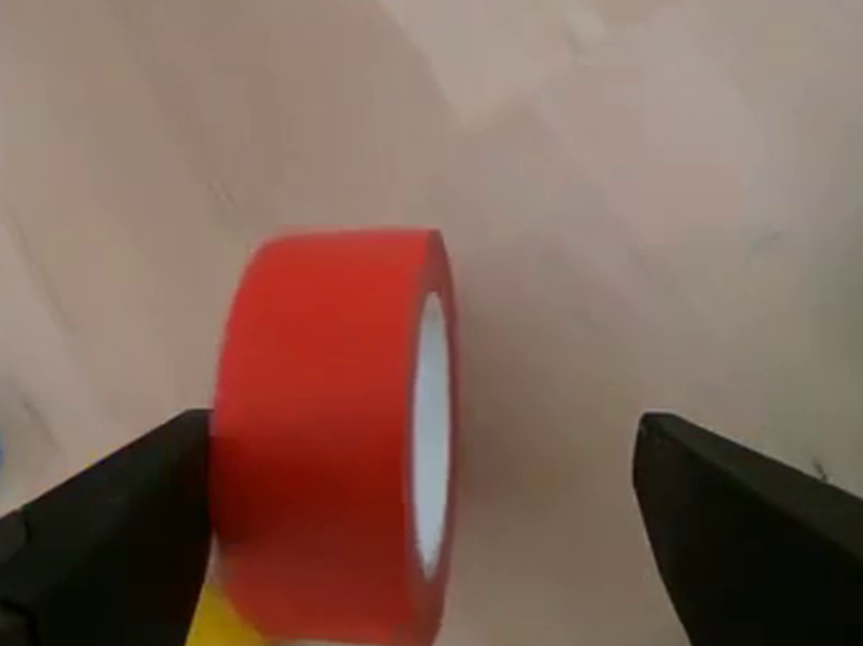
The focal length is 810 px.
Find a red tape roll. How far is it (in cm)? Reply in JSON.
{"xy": [332, 452], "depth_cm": 9.7}
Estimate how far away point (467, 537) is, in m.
0.150
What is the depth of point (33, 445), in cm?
17.1
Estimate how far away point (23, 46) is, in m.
0.180
